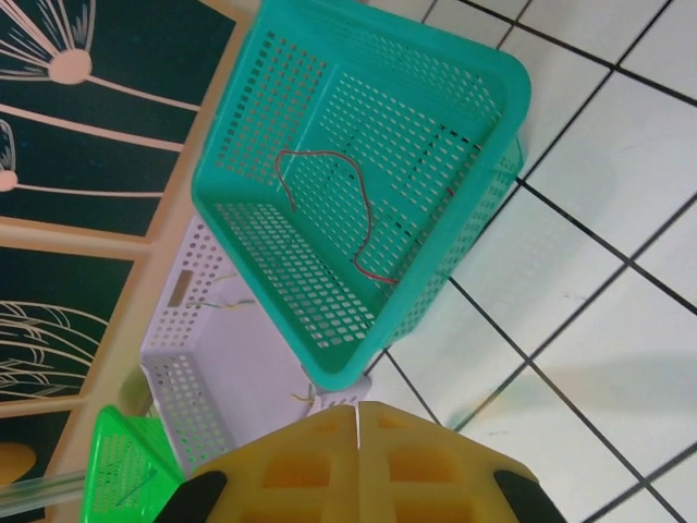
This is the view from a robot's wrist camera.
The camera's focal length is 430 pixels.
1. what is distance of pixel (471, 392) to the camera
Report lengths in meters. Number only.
0.36
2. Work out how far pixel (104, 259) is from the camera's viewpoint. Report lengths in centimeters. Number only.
59
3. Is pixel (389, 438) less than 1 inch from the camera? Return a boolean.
false
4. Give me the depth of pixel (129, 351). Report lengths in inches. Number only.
29
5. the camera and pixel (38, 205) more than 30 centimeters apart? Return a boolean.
true
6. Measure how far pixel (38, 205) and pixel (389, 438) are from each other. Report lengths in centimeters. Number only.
57
